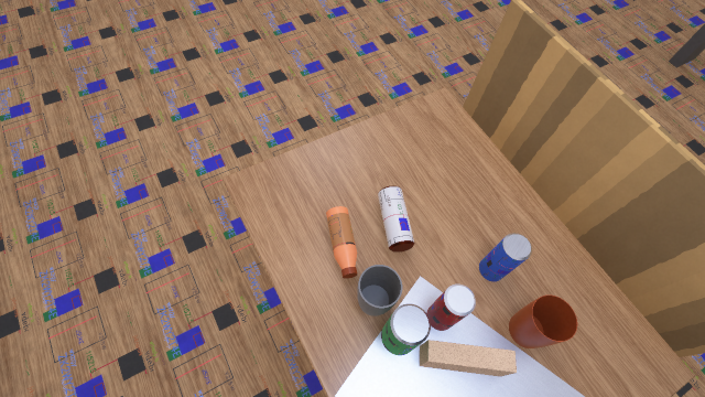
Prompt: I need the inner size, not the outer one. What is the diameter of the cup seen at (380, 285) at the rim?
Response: 7.1 centimetres

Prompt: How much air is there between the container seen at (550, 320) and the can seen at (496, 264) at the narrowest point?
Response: 6.4 centimetres

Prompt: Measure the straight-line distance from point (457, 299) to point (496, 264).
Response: 14.4 centimetres

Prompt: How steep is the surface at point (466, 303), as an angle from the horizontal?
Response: 1°

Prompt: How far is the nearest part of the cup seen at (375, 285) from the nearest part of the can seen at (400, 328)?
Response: 1.0 centimetres

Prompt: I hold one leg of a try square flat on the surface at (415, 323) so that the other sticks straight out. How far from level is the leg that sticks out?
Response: 90°

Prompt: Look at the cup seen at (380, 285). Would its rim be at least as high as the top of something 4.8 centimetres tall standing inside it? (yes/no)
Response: Yes

